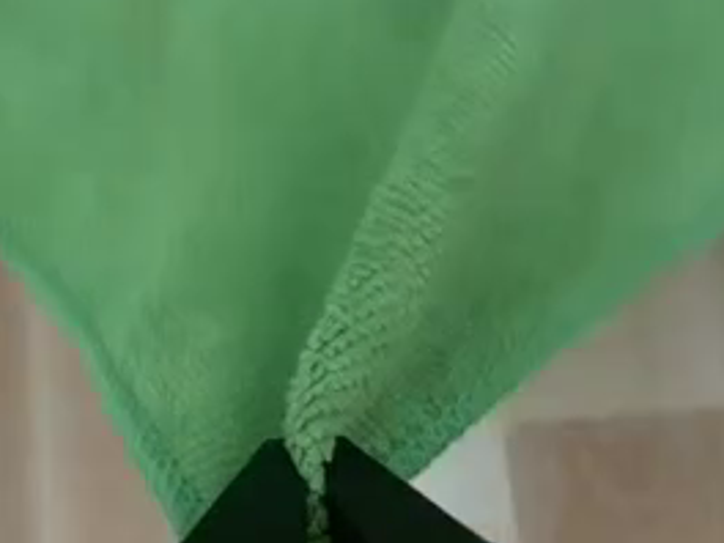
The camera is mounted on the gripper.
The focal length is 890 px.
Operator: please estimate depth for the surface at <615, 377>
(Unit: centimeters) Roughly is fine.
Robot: 20 centimeters
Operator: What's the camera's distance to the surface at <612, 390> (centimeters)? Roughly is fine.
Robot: 20 centimeters
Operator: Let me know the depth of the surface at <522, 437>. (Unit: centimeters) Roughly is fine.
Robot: 20 centimeters
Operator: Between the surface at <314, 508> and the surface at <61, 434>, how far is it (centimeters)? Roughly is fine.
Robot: 17 centimeters
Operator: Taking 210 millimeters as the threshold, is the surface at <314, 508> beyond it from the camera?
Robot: no
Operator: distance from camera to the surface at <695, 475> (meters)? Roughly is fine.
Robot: 0.19 meters
